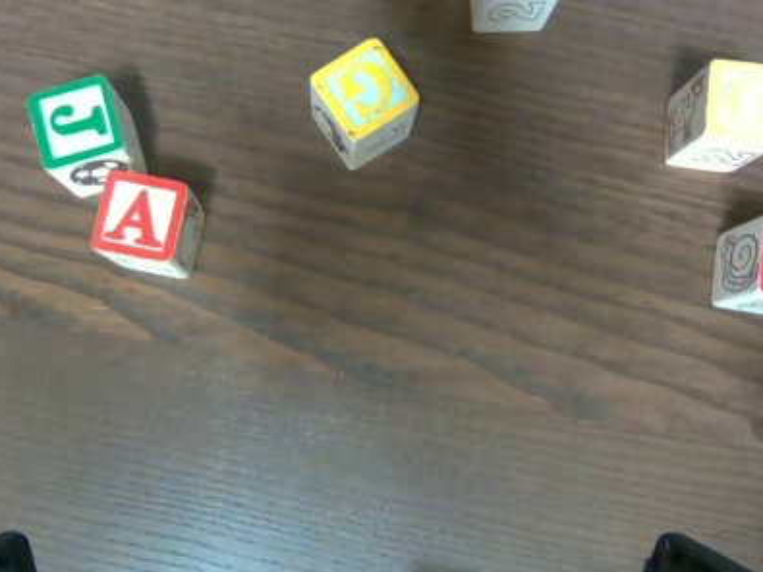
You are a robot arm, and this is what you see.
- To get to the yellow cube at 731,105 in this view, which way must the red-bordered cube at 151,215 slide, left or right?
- Right.
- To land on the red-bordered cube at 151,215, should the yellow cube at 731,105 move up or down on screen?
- Down.
